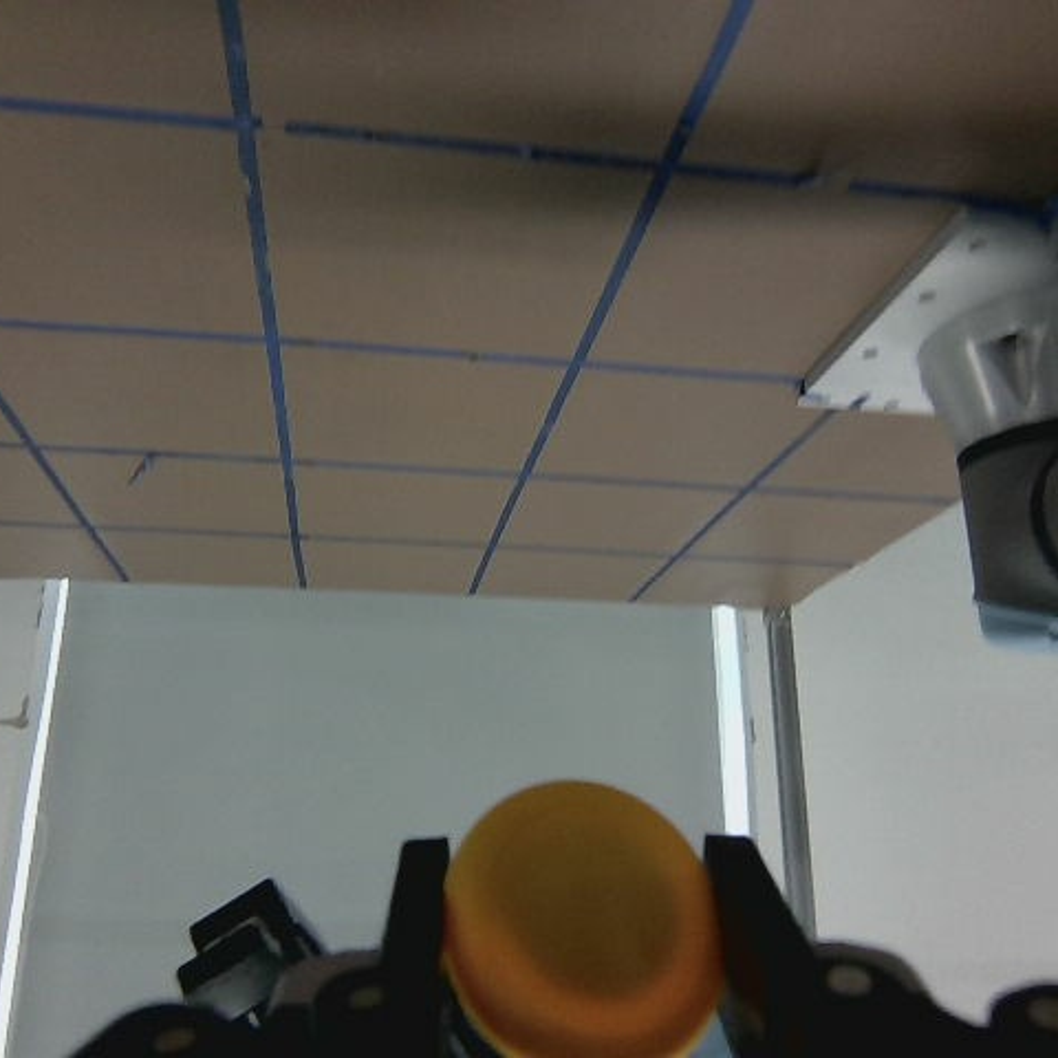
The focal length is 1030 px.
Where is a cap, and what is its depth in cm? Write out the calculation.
Position in the image: (580, 948)
Opposite edges: (446, 920), (715, 920)
Apparent size = 715 - 446 = 269 px
Physical size ≈ 3.7 cm
Distance = focal length × physical size / apparent size = 1030 × 3.7 / 269 = 14.2 cm
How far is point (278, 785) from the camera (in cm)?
245.7
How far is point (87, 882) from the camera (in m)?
2.354
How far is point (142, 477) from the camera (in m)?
1.051
